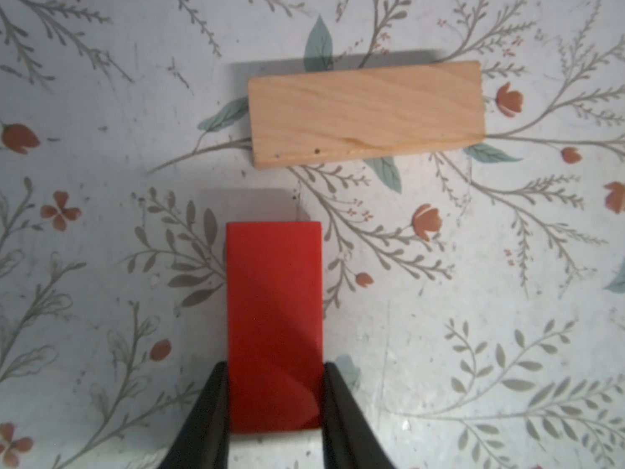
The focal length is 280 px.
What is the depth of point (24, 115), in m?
0.094
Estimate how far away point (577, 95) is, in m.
0.108
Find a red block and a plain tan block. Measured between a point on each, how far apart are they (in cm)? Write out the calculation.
Red block: pixel (273, 305), depth: about 8.3 cm
Plain tan block: pixel (366, 113), depth: about 8.7 cm
Difference across the image: about 6.1 cm
Depth difference = 8.7 - 8.3 = 0.4 cm
Distance = sqrt(difference across the image^2 + depth difference^2) = sqrt(6.1^2 + 0.4^2) = 6.1 cm
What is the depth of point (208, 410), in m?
0.072
